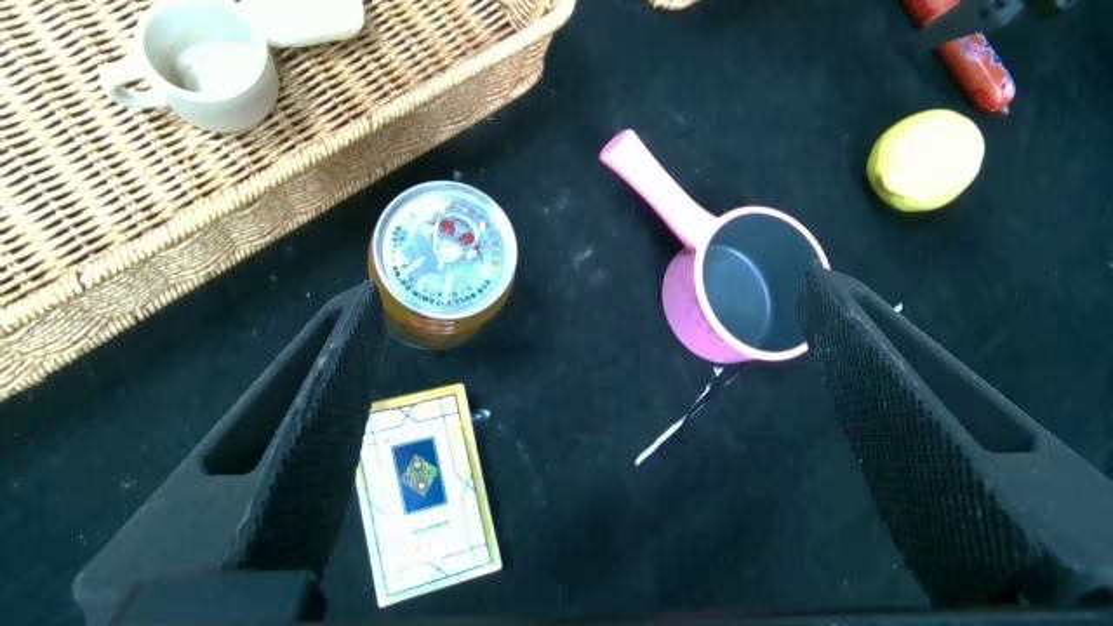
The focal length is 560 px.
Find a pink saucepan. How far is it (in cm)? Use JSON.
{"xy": [752, 249], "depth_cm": 34.9}
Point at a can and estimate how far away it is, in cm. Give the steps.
Location: (442, 258)
Opposite edges: (369, 265), (515, 265)
Span in pixels = 515 - 369 = 146 px
Actual span ≈ 6.0 cm
Distance from the camera = focal length × actual span / span in pixels = 560 × 6.0 / 146 = 23.0 cm
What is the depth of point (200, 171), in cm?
29.1
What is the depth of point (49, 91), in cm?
28.1
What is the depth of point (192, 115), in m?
0.273
